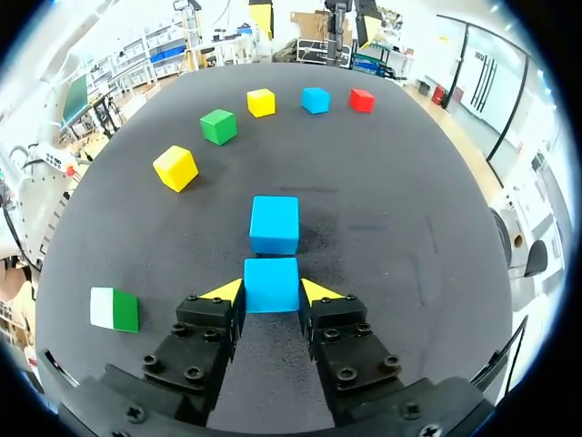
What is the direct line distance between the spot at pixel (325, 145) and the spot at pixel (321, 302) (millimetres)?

approx. 181 millimetres

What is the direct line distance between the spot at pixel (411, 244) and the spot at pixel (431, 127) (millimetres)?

approx. 301 millimetres

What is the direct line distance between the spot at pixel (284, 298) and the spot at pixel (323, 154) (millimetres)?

approx. 158 millimetres

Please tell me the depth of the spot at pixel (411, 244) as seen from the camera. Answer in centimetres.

approx. 13.8 centimetres

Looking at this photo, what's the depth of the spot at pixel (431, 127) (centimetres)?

approx. 26.5 centimetres

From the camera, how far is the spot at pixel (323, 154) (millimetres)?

approx. 199 millimetres

